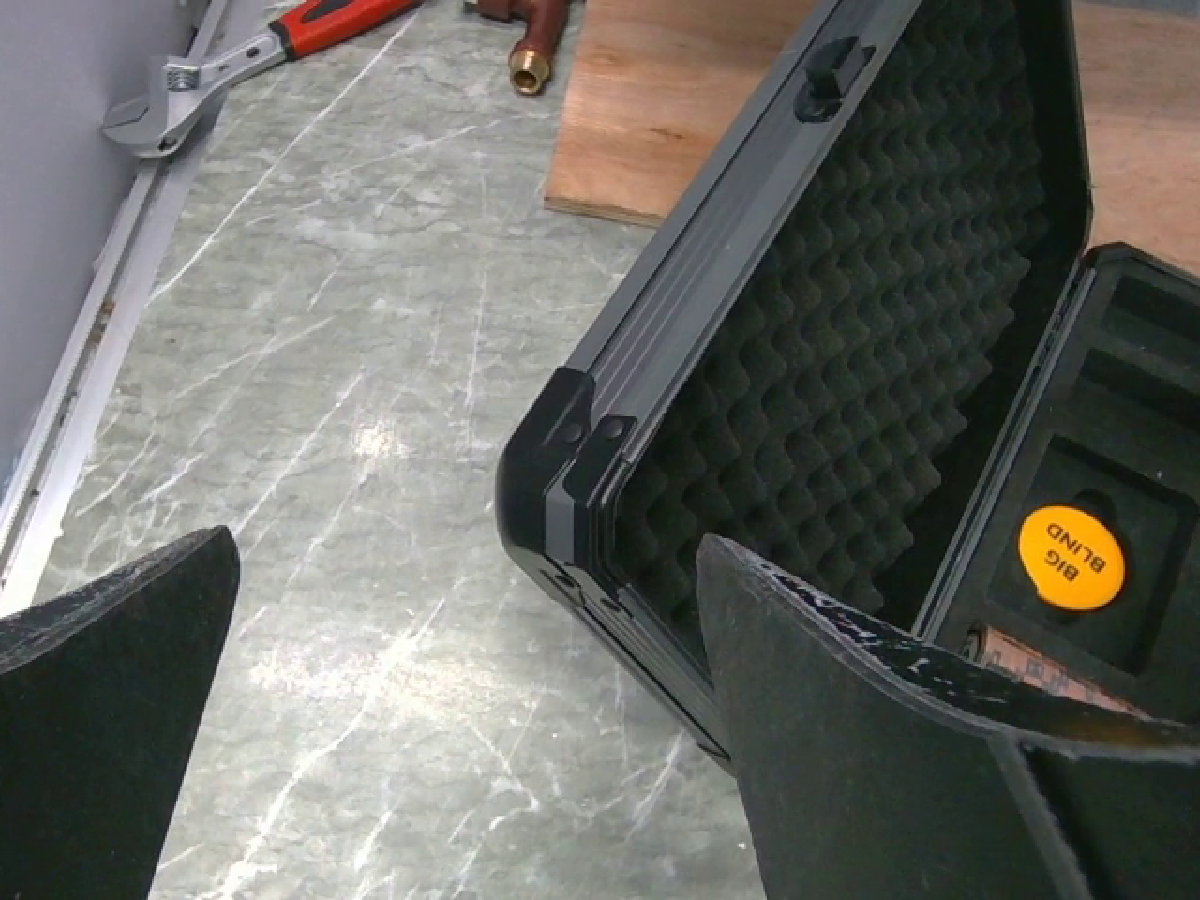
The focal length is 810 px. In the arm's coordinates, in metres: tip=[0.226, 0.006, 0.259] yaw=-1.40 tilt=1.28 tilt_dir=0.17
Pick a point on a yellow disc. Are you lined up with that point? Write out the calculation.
Yellow disc: pixel (1069, 552)
Spot straight below the gripper: (470, 694)
Error right in the image ≈ 0.271 m
Error up in the image ≈ 0.062 m
Image right, in the arm's axes = (cos(yaw), sin(yaw)) = (cos(-1.40), sin(-1.40)) = (0.170, -0.985)
Image up, in the arm's axes = (-sin(yaw), cos(yaw)) = (0.985, 0.170)
Move = error right × image right + error up × image up = 0.271 × (0.170, -0.985) + 0.062 × (0.985, 0.170) = (0.107, -0.256) m
New position = tip + move = (0.226, 0.006) + (0.107, -0.256) = (0.333, -0.250) m
Length of the move = √(0.107² + (-0.256)²) = 0.277 m
Lined up (within 0.02 m)? 0.277 ≥ 0.02, so no
